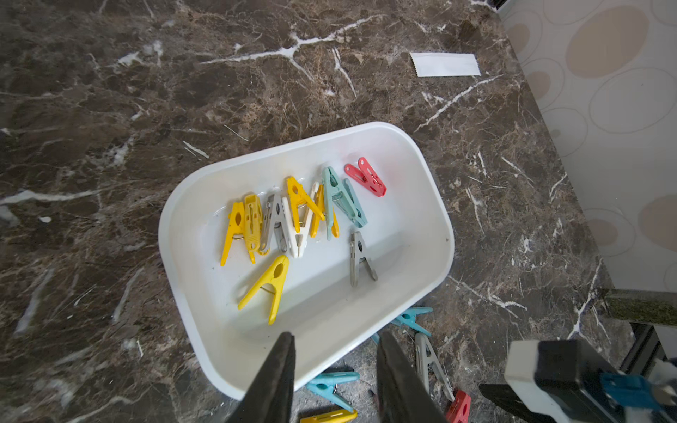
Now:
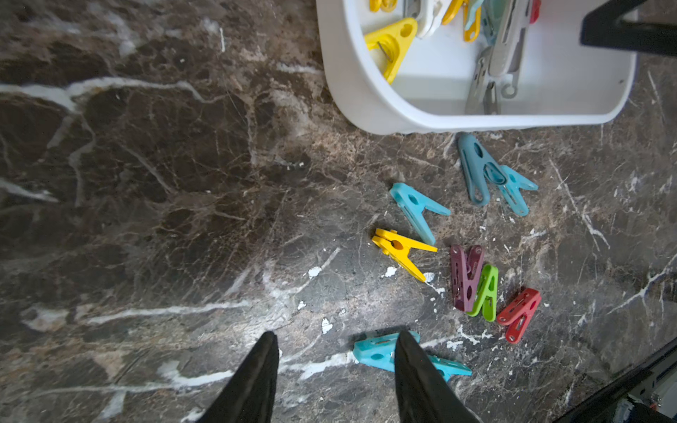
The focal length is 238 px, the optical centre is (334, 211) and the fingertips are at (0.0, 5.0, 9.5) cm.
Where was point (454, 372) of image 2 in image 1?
out of view
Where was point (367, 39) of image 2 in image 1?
[248, 296]
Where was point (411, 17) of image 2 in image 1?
[282, 254]
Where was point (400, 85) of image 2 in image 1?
[290, 298]
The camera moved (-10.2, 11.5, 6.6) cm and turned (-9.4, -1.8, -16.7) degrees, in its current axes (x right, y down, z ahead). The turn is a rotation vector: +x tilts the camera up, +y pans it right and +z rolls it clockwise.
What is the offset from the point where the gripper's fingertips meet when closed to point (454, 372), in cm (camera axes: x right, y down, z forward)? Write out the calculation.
In image 1: out of view, so can't triangulate
Depth by eye ≈ 20.4 cm
Right of the camera ≈ 10.3 cm
Down from the camera ≈ 12.9 cm
From the fingertips = (right, down, depth) - fingertips = (10.3, 12.9, 20.4) - (0.0, 5.0, 9.5) = (10.3, 7.9, 10.9) cm
Would closing now pinch that exact spot? no
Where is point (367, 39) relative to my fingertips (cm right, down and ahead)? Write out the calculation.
In image 1: (248, 296)
Lens distortion: small, but non-square pixels can throw off triangulation
Depth by eye ≈ 15.4 cm
Right of the camera ≈ 2.1 cm
Down from the camera ≈ -10.5 cm
From the fingertips = (right, down, depth) - fingertips = (2.1, -10.5, 15.4) - (0.0, 5.0, 9.5) = (2.1, -15.5, 5.9) cm
Would closing now pinch that exact spot? no
